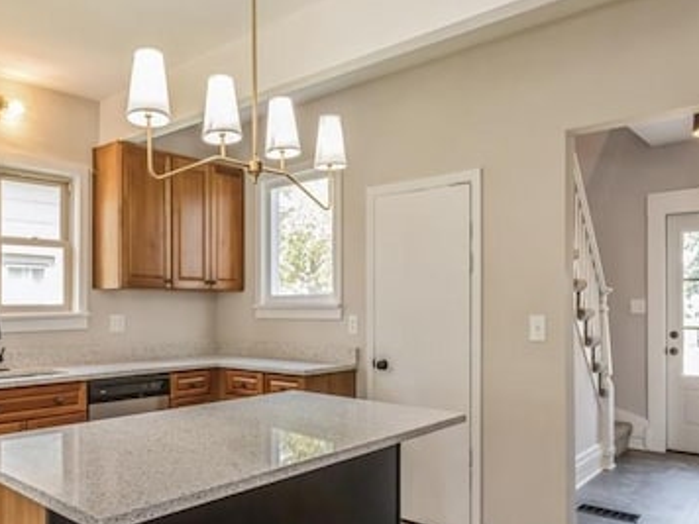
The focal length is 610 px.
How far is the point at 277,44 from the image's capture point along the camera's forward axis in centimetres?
328

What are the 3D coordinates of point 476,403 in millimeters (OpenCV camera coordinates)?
(686, 806, 3522)

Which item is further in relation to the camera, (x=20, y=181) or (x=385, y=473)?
(x=20, y=181)

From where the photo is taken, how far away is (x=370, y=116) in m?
4.08

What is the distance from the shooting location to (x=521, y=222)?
11.3 ft

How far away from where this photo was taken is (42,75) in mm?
3744

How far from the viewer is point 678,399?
5.67m

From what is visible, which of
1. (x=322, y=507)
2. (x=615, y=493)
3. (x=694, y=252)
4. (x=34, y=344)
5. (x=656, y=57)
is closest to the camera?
(x=322, y=507)

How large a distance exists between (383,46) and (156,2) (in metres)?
1.16

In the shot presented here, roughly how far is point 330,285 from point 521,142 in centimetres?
151

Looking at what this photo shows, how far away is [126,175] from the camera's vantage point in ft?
13.2

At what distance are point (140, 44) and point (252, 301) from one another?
6.64 feet

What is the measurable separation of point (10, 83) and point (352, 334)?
9.11 feet

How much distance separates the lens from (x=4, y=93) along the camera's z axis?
3.72 meters

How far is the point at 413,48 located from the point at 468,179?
3.22ft

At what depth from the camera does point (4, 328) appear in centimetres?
351

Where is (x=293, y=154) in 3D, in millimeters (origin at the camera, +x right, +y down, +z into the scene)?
(-230, -409, 2400)

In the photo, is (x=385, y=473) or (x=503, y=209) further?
(x=503, y=209)

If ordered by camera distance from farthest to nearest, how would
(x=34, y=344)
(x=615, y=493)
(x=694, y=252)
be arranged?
(x=694, y=252), (x=615, y=493), (x=34, y=344)

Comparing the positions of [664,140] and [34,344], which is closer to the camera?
[34,344]

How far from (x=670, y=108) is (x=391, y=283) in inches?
64.2

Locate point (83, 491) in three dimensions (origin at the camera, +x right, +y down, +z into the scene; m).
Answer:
(-0.57, 0.49, 1.19)

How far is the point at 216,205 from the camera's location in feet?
15.1
